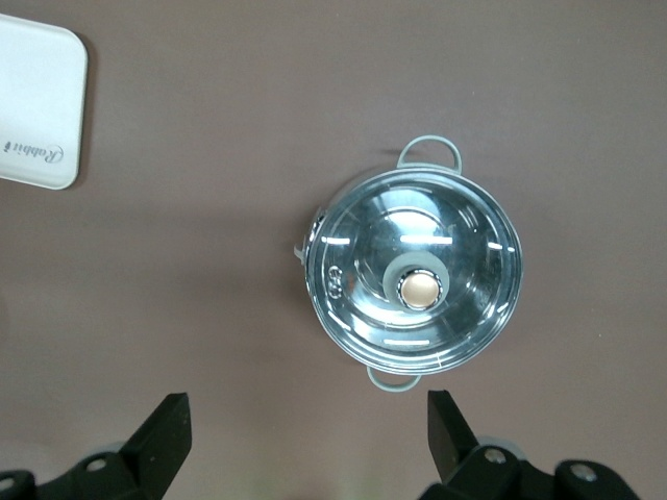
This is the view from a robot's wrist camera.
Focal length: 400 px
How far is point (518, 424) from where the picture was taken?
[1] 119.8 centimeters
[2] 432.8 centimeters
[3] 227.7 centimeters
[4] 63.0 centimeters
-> 4
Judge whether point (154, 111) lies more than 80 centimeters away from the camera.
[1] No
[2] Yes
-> 1
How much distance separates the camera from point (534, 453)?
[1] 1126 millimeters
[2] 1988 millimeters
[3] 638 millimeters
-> 3
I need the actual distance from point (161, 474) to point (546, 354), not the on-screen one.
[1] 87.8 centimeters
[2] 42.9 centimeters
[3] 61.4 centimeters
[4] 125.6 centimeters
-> 3
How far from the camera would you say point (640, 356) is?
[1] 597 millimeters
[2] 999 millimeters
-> 1
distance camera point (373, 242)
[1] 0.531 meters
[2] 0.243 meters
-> 1
